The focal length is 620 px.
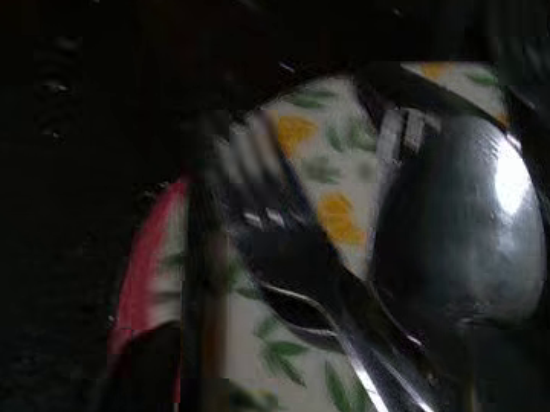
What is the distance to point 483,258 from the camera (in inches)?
5.60

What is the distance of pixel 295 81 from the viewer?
22.7 cm

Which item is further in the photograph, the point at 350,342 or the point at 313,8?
the point at 313,8

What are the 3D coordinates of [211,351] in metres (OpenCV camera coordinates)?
(-0.014, 0.032, 0.135)

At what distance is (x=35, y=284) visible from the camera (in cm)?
16.7

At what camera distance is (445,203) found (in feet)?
0.502

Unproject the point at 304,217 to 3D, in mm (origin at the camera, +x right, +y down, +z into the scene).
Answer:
(8, 3, 157)

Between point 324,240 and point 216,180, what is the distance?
1.39 inches

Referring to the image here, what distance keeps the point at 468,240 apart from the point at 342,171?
0.040 m

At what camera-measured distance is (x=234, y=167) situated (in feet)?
0.561

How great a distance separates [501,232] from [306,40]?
5.53 inches

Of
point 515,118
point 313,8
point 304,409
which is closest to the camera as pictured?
point 304,409

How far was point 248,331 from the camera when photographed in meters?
0.136

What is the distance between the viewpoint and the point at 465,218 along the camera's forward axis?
0.149m

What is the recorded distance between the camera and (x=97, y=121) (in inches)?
8.61

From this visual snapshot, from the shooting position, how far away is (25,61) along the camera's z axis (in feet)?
0.802

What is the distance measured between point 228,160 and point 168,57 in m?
0.096

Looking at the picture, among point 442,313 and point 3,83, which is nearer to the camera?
point 442,313

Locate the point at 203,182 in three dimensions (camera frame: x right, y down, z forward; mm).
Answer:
(-19, -6, 164)

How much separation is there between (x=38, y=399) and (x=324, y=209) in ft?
0.272

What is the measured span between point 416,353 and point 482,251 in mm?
31

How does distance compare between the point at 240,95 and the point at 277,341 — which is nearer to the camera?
the point at 277,341

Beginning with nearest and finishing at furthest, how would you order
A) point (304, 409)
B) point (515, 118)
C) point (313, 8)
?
point (304, 409) → point (515, 118) → point (313, 8)
